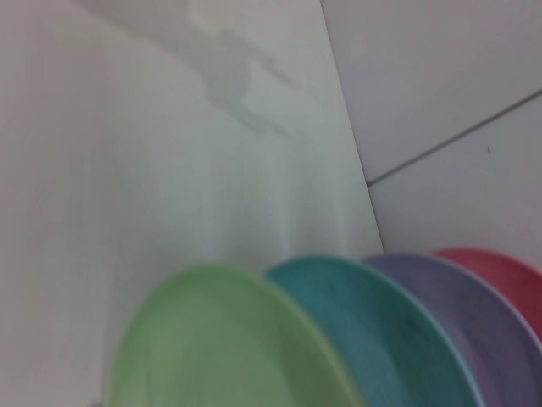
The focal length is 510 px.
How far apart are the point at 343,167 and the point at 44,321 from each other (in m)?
0.330

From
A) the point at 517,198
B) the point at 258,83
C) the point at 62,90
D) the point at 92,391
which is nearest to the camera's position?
the point at 92,391

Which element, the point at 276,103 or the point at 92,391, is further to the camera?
the point at 276,103

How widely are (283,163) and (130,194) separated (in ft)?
0.533

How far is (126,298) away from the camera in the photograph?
343 mm

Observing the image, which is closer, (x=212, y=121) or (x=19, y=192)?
(x=19, y=192)

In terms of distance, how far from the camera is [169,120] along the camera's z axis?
1.368 feet

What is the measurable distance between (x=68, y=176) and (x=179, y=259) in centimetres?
9.5

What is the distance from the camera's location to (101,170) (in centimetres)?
36.4

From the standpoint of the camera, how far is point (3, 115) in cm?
33.6

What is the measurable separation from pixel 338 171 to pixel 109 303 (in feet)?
0.918

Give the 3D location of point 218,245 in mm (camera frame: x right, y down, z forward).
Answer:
(-46, 32, 404)

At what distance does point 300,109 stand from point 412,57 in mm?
120

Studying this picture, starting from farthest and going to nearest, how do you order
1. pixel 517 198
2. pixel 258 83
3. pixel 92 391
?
1. pixel 258 83
2. pixel 517 198
3. pixel 92 391

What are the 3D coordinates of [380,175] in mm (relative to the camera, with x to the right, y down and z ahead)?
(108, -31, 535)

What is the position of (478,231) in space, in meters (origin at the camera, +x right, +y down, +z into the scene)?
(0.174, 0.024, 0.447)

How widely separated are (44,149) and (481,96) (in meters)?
0.351

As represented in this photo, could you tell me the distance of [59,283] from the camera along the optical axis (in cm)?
32.0

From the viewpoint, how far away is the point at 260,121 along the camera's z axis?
0.486 meters

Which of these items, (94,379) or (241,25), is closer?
(94,379)

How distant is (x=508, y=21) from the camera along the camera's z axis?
0.430 metres

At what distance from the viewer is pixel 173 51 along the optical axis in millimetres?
446

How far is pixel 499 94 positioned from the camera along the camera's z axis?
1.424 feet
